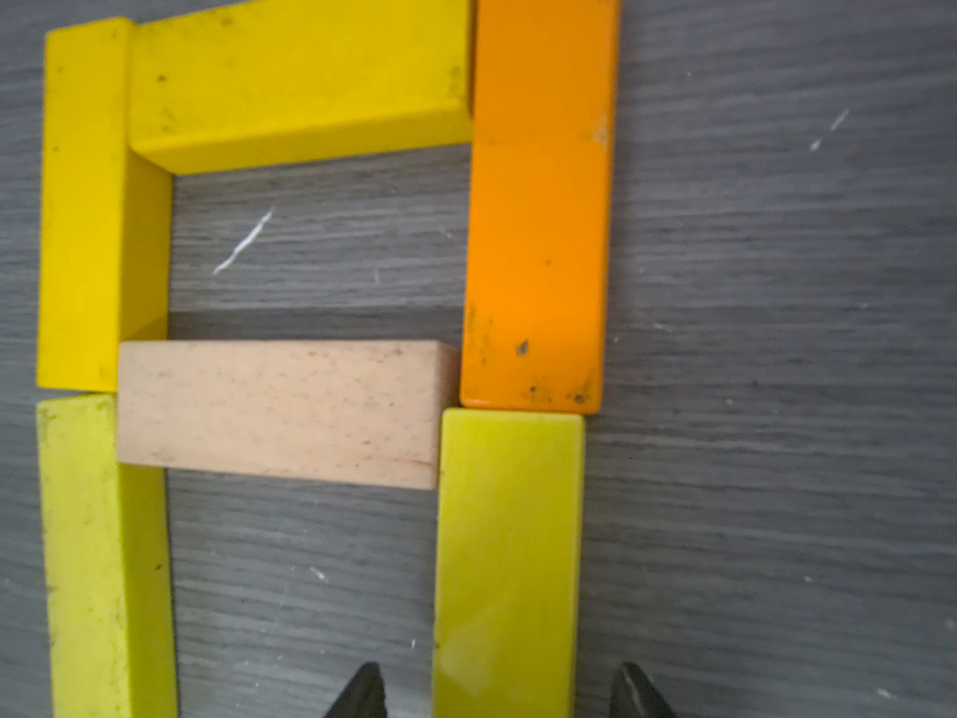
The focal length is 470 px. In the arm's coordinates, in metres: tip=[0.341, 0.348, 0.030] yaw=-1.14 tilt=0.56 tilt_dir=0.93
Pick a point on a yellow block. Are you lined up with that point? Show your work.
Yellow block: pixel (506, 547)
Where the gripper would land: (511, 684)
Error right in the image ≈ 0.001 m
Error up in the image ≈ 0.028 m
Image right, in the arm's axes = (cos(yaw), sin(yaw)) = (cos(-1.14), sin(-1.14)) = (0.418, -0.909)
Image up, in the arm's axes = (-sin(yaw), cos(yaw)) = (0.909, 0.418)
Move = error right · image right + error up · image up = 0.001 · (0.418, -0.909) + 0.028 · (0.909, 0.418) = (0.026, 0.011) m
Goal = tip + move = (0.341, 0.348) + (0.026, 0.011) = (0.367, 0.359) m
Distance to move = √(0.026² + 0.011²) = 0.028 m
Lined up (within 0.02 m)? 0.028 ≥ 0.02, so no
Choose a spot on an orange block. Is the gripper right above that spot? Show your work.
Orange block: pixel (538, 208)
Where the gripper would land: (511, 684)
Error right in the image ≈ 0.006 m
Error up in the image ≈ 0.088 m
Image right, in the arm's axes = (cos(yaw), sin(yaw)) = (cos(-1.14), sin(-1.14)) = (0.418, -0.909)
Image up, in the arm's axes = (-sin(yaw), cos(yaw)) = (0.909, 0.418)
Move = error right · image right + error up · image up = 0.006 · (0.418, -0.909) + 0.088 · (0.909, 0.418) = (0.082, 0.031) m
Goal = tip + move = (0.341, 0.348) + (0.082, 0.031) = (0.423, 0.379) m
Distance to move = √(0.082² + 0.031²) = 0.088 m
Lined up (within 0.02 m)? 0.088 ≥ 0.02, so no
